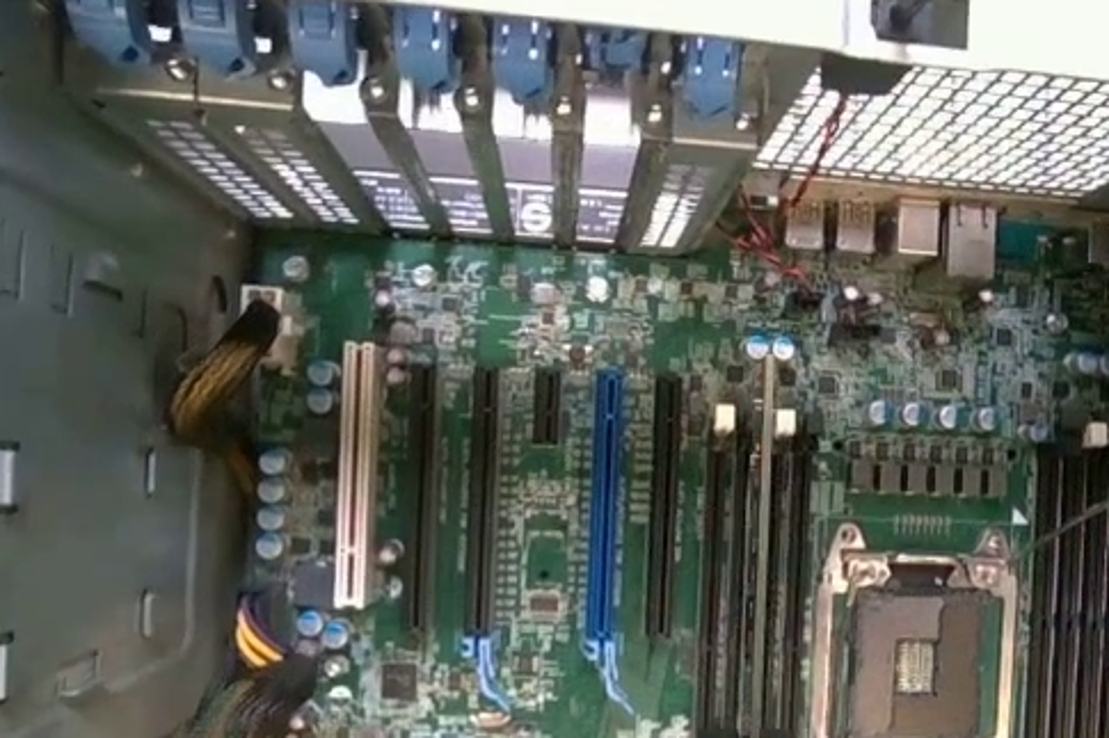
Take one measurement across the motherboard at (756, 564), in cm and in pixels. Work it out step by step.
Real size ≈ 27.6 cm
Edge pixels: (249, 576), (1031, 559)
Apparent size = √((1031 - 249)² + (576 - 559)²) = 782 px
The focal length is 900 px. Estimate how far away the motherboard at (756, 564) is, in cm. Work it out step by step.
Distance from the camera = focal length × real size / apparent size = 900 × 27.6 / 782 = 31.8 cm
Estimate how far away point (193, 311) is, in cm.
26.1
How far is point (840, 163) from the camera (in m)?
0.27
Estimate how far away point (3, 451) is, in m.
0.17
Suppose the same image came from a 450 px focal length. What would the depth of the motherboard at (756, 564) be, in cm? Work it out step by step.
Distance from the camera = focal length × real size / apparent size = 450 × 27.6 / 782 = 15.9 cm
